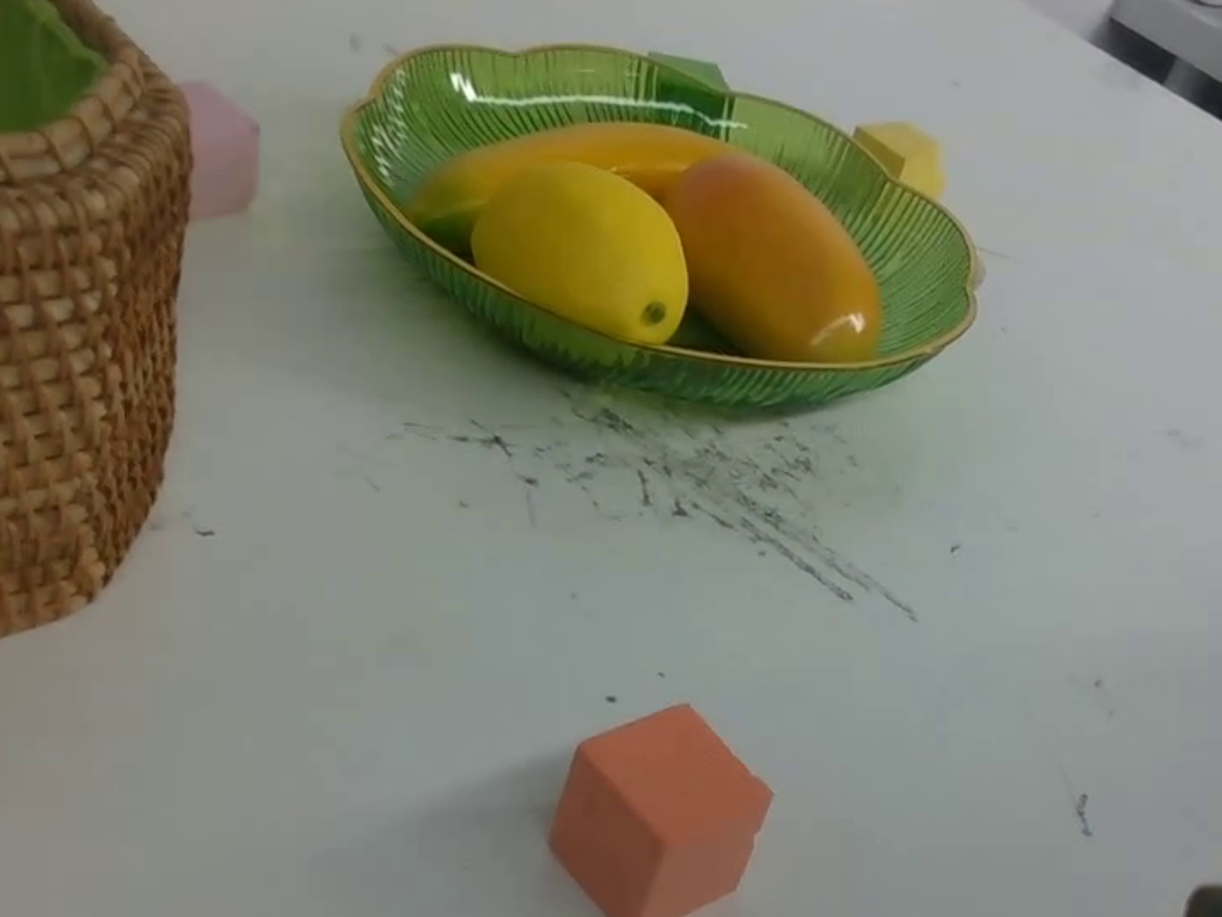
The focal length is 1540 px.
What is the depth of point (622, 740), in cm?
35.8
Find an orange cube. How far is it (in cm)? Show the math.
Location: (658, 815)
Endpoints: (579, 887), (731, 750)
Span in the image = √((731 - 579)² + (887 - 750)²) = 205 px
Physical span ≈ 4.8 cm
Depth = focal length · physical span / span in the image = 1540 · 4.8 / 205 = 36.1 cm
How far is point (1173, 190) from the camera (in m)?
0.89
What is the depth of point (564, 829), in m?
0.36
